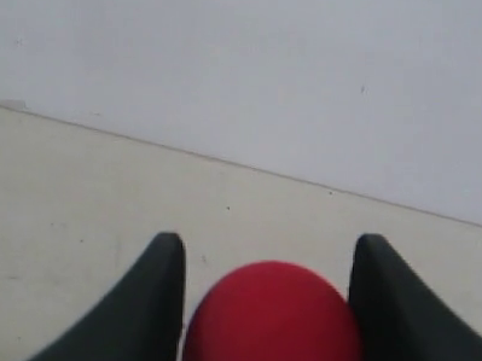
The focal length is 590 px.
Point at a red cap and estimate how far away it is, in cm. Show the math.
Pixel: (272, 343)
Edges: (184, 347), (360, 347)
Size in pixels = 360 - 184 = 176 px
Real size ≈ 3.0 cm
Distance = focal length × real size / size in pixels = 590 × 3.0 / 176 = 10.1 cm
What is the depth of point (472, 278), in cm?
38.7
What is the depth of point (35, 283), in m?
0.33
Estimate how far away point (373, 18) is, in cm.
30.0
